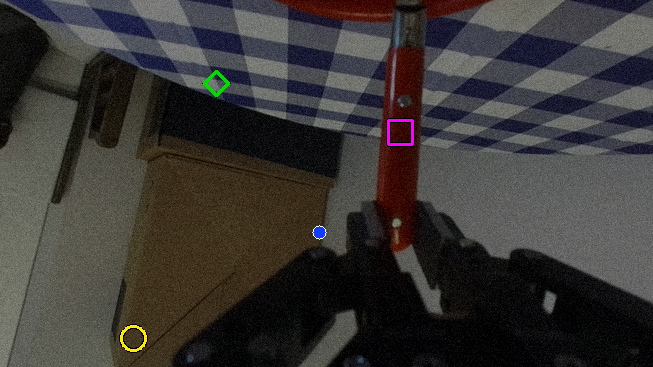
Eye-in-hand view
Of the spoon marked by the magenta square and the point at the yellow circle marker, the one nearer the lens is the spoon marked by the magenta square.
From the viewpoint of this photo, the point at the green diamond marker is forty-seven centimetres away.
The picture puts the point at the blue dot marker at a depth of one hundred twenty-two centimetres.
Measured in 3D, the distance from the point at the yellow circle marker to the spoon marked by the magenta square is one hundred three centimetres.
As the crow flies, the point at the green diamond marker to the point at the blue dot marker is eighty-one centimetres.
